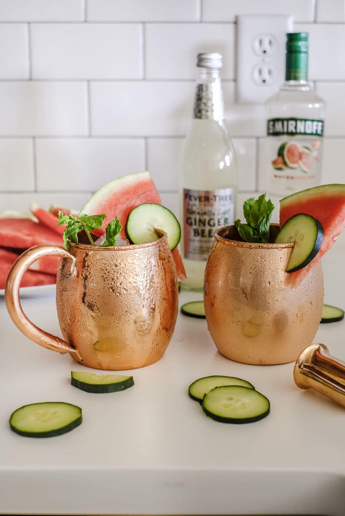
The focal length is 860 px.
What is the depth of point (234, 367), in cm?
70.3
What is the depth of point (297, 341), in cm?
69.2
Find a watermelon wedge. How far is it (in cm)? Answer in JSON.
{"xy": [127, 202], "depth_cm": 75.1}
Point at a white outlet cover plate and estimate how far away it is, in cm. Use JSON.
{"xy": [255, 60], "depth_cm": 99.9}
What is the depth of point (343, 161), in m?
1.047
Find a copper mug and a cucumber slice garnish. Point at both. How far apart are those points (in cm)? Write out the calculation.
Copper mug: pixel (106, 303), depth ≈ 66.6 cm
Cucumber slice garnish: pixel (45, 419), depth ≈ 61.8 cm
Gap in the image plane ≈ 9.0 cm
Depth gap = 66.6 - 61.8 = 4.8 cm
Total distance = sqrt(gap in the image plane^2 + depth gap^2) = sqrt(9.0^2 + 4.8^2) = 10.2 cm
